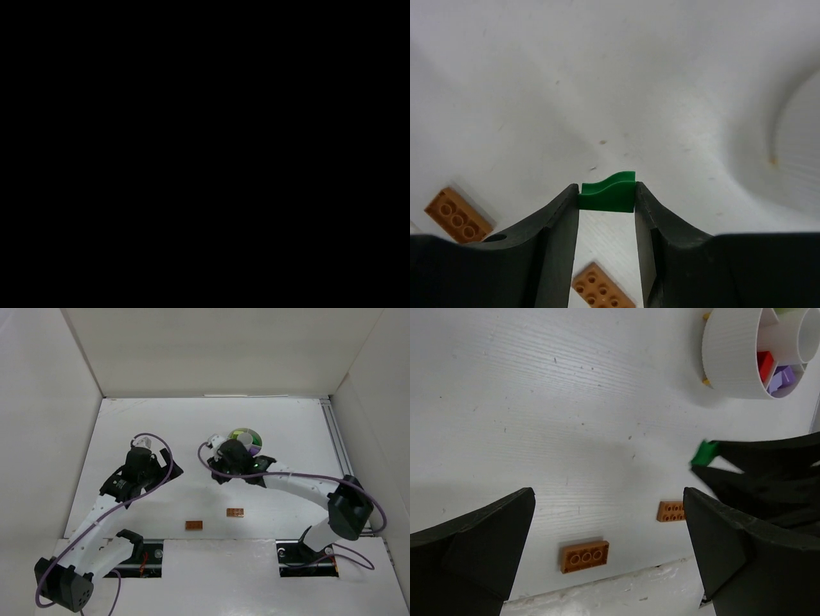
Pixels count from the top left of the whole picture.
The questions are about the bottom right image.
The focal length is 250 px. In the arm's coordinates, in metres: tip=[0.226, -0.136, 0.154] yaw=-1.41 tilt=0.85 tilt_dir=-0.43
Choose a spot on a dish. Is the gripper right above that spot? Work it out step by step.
Dish: at (730, 353)
Going straight down, the gripper lands at: (537, 456)
Gap right in the picture ≈ 0.226 m
Gap up in the picture ≈ 0.117 m
Picture right, in the arm's axes = (cos(yaw), sin(yaw)) = (cos(-1.41), sin(-1.41)) = (0.160, -0.987)
Picture up, in the arm's axes = (-sin(yaw), cos(yaw)) = (0.987, 0.160)
Move = gap right × picture right + gap up × picture up = 0.226 × (0.160, -0.987) + 0.117 × (0.987, 0.160) = (0.152, -0.204) m
New position = tip + move = (0.226, -0.136) + (0.152, -0.204) = (0.378, -0.340) m
Length of the move = √(0.152² + (-0.204)²) = 0.254 m
Lined up (within 0.02 m)? 0.254 ≥ 0.02, so no
